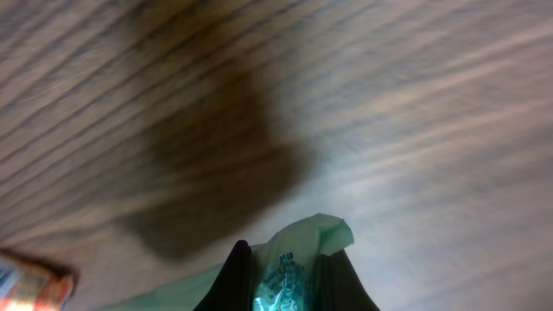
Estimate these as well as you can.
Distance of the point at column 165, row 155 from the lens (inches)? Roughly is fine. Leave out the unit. 5
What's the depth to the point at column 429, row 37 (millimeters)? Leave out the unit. 109
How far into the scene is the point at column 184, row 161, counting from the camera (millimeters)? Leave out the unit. 132
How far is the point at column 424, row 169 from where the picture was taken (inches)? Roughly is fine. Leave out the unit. 6
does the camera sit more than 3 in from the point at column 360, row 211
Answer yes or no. yes
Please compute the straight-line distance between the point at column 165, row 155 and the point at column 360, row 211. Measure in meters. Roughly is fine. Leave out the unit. 0.11
